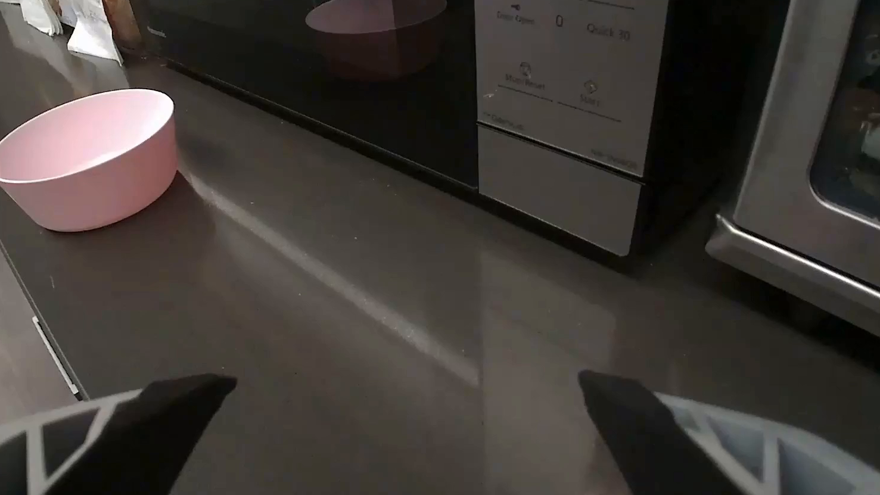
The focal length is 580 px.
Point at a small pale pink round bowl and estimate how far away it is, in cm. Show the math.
Position in the image: (123, 163)
Edges: (5, 190), (174, 134)
Apparent size = √((174 - 5)² + (190 - 134)²) = 178 px
Real size ≈ 10.1 cm
Depth = focal length × real size / apparent size = 580 × 10.1 / 178 = 32.9 cm
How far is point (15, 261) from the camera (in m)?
0.33
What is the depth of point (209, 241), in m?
0.32
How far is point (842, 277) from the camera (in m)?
0.18
